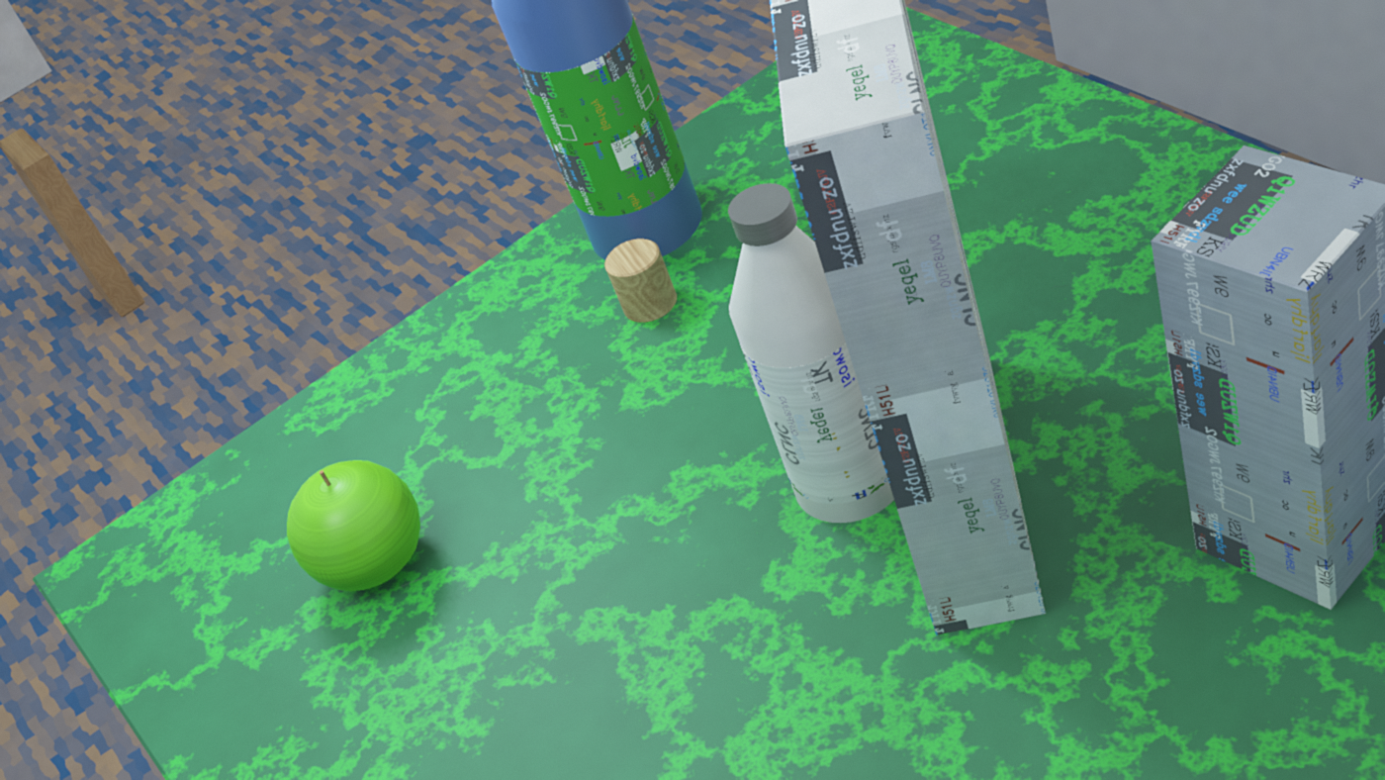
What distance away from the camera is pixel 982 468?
30.88 inches

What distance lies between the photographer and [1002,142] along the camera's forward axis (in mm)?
1126

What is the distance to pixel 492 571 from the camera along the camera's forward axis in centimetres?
97.9

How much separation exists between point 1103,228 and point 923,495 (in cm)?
31.4

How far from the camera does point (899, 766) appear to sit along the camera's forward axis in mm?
814

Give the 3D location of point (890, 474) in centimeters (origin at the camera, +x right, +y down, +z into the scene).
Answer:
(8.7, 3.7, 78.6)

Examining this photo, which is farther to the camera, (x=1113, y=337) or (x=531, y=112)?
(x=531, y=112)

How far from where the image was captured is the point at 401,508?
0.969m

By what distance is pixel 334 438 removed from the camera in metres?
1.103

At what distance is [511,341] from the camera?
1.121 m

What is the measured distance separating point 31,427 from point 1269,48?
189.7 cm

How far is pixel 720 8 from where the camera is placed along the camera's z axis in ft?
10.111

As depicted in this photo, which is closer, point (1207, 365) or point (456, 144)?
point (1207, 365)

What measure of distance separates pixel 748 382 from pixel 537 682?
224 mm

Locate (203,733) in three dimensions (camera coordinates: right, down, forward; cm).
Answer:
(-26.2, 18.4, 95.3)

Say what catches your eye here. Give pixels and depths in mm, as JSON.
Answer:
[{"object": "box", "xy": [905, 300], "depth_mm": 719}]

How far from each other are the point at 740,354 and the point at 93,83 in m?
2.859

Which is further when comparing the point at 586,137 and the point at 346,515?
the point at 586,137
